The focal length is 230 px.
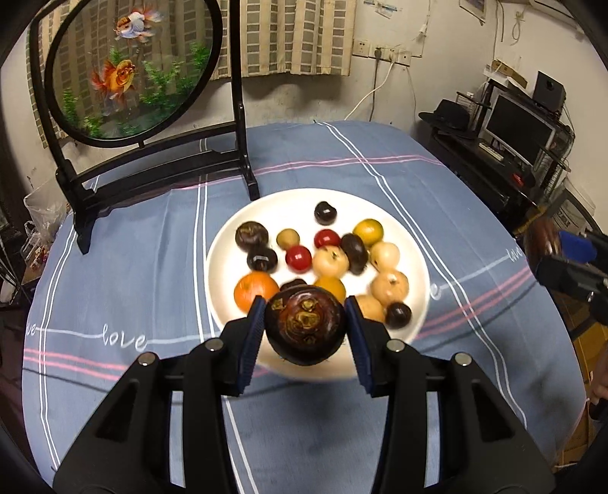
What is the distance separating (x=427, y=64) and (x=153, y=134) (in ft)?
4.401

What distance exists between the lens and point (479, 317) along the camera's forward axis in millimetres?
232

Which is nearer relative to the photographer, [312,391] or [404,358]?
[404,358]

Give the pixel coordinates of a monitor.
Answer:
(521,125)

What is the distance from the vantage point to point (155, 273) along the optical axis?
262 millimetres

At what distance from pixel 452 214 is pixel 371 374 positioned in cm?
38.1

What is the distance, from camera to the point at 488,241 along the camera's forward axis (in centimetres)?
31.0

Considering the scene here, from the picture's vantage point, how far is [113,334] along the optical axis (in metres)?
0.194

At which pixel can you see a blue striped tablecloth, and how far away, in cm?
(133, 247), 28.7 cm

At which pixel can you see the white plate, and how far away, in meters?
(228, 274), 0.259 meters

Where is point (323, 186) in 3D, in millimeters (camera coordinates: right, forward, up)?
(32, 381, 91)

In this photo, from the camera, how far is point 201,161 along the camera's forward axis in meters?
0.361

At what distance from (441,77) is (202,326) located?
5.043 ft

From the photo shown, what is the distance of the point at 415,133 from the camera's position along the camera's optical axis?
3.876ft

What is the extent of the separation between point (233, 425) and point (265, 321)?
15.3cm

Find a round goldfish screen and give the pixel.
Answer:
[129, 68]

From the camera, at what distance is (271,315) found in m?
0.110

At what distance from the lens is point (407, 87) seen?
0.950 m

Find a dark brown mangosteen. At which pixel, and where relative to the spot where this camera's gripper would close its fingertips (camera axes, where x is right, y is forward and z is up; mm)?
(304, 323), offset (1, -28, -3)

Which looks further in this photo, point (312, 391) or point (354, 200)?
point (354, 200)

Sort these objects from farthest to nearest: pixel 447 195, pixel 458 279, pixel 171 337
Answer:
pixel 447 195 → pixel 458 279 → pixel 171 337

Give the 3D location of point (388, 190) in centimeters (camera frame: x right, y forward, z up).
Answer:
(14.7, 37.9, 8.8)
